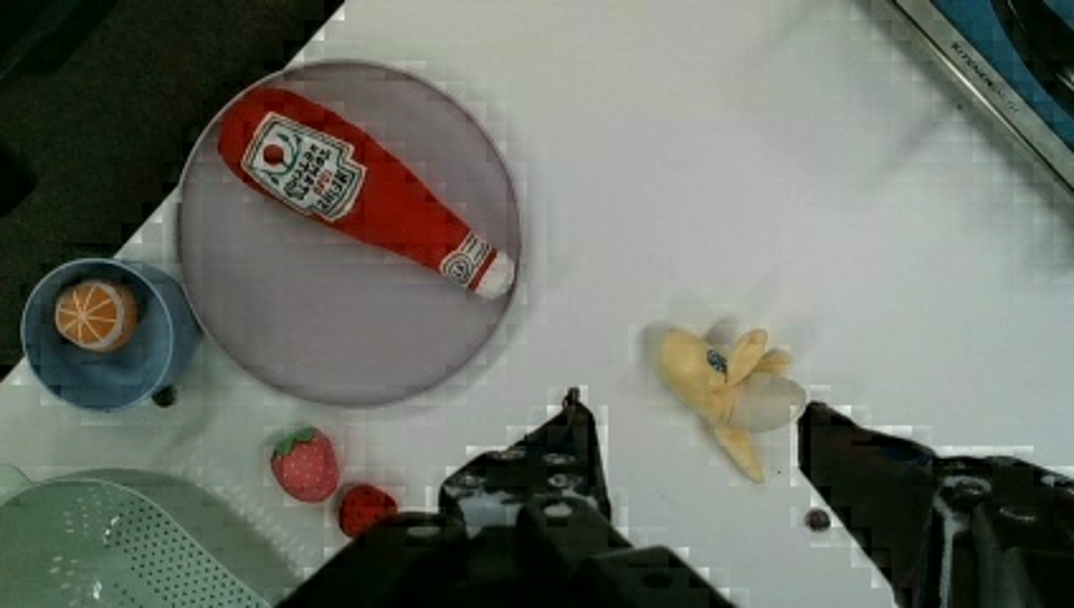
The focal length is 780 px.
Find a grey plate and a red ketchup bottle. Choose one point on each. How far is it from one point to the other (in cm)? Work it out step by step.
Grey plate: at (353, 328), depth ≈ 59.9 cm
Red ketchup bottle: at (307, 158), depth ≈ 54.2 cm
Difference across the image ≈ 12.1 cm
Depth difference = 59.9 − 54.2 = 5.7 cm
Straight-line distance = √(difference across the image² + depth difference²) = √(12.1² + 5.7²) = 13.4 cm
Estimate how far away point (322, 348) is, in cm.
60.0
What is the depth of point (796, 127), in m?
0.603
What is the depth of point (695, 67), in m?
0.601
